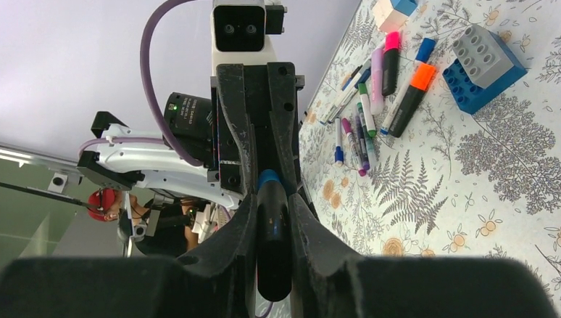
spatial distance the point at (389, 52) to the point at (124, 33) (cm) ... 60.6
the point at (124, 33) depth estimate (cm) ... 73.4
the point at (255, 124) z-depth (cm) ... 25.0
